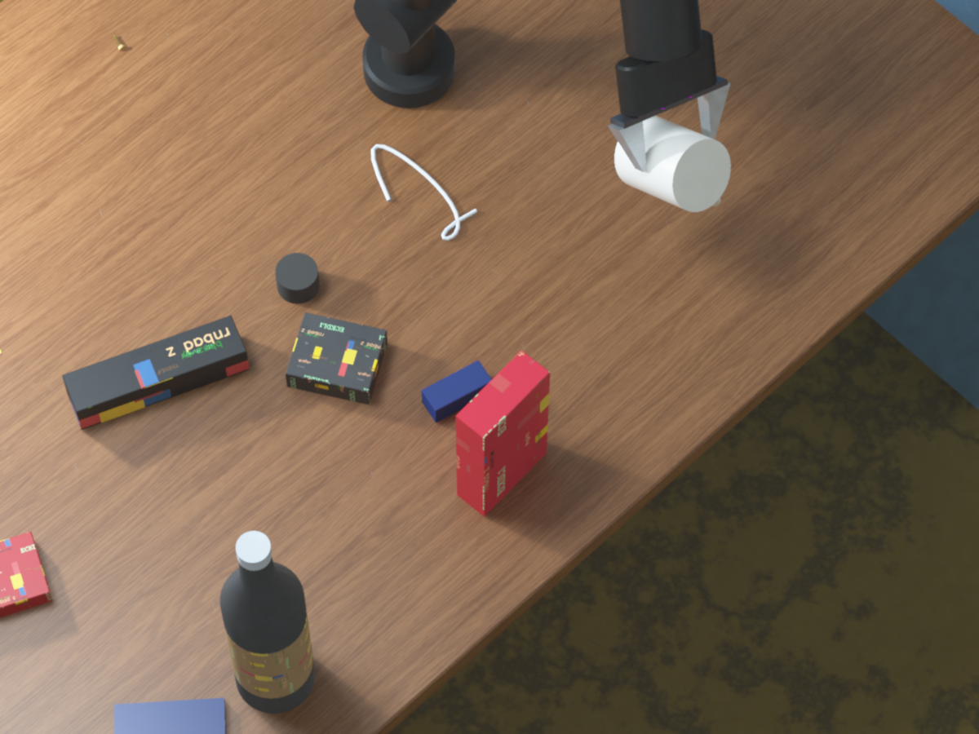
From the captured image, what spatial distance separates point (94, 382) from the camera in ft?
9.276

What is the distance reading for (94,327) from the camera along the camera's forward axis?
2902 millimetres

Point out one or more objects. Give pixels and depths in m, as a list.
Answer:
- box [336,358]: 2.853 m
- bottle [267,629]: 2.537 m

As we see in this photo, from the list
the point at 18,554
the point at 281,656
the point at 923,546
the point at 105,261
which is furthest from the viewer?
the point at 923,546

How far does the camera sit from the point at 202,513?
2805 mm

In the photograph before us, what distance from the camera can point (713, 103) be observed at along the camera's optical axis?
2796 millimetres

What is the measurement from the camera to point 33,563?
2.755 m

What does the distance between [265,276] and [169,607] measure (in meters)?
0.376

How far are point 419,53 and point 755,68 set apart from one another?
1.200 ft

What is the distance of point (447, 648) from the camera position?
8.988 ft

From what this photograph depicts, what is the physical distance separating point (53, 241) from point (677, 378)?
0.658 meters

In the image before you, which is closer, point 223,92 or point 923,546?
point 223,92

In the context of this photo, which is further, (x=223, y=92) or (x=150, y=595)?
(x=223, y=92)

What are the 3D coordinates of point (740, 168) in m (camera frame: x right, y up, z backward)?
(0.263, 0.208, -2.992)

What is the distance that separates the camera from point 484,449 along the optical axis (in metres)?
2.671

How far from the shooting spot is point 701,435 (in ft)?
9.339

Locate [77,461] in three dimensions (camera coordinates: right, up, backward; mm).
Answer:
(-408, -93, -2832)

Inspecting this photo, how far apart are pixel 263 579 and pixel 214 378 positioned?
1.383 feet
